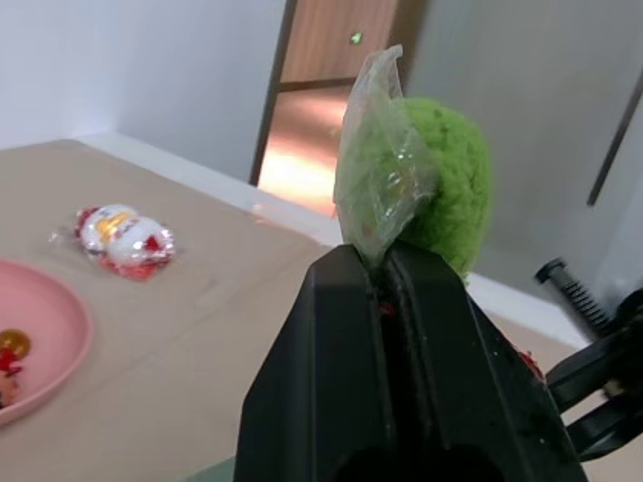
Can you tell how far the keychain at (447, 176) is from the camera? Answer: about 93 mm
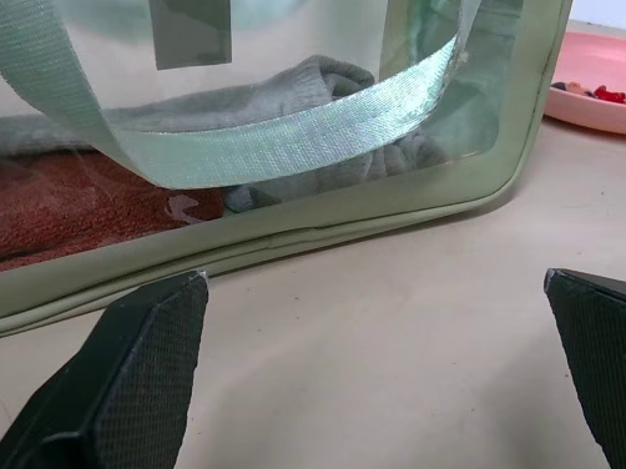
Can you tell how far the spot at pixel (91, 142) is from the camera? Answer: about 133 mm
